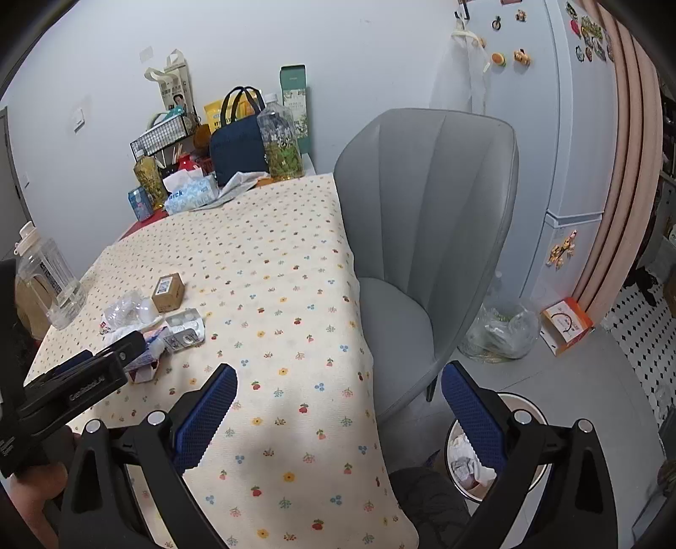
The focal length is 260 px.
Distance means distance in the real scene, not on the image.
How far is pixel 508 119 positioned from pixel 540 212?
0.36 meters

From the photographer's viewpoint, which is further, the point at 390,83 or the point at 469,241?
the point at 390,83

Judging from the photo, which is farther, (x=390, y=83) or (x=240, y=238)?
(x=390, y=83)

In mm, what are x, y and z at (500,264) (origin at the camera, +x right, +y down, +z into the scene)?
(724, -113, 987)

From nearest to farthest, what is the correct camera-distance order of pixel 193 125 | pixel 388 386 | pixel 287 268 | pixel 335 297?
1. pixel 335 297
2. pixel 287 268
3. pixel 388 386
4. pixel 193 125

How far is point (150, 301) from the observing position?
0.26m

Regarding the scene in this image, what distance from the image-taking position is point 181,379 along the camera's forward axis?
20.3 centimetres

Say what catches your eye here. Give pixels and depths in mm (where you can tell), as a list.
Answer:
- white bin [468, 460]: 506 mm
- grey chair [423, 236]: 557 mm
- fridge [549, 126]

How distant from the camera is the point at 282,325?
0.24 m

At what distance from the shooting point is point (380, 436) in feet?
2.59

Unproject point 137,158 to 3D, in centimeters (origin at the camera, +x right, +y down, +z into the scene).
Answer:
(-68.5, -45.1, 60.5)

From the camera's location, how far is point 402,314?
0.61 metres

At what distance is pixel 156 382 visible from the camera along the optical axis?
20.0cm

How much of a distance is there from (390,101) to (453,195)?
26.51 inches

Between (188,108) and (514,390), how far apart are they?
5.415 ft

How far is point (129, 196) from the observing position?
578mm

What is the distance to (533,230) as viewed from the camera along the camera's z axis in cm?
73.9

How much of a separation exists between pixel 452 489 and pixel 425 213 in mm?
531
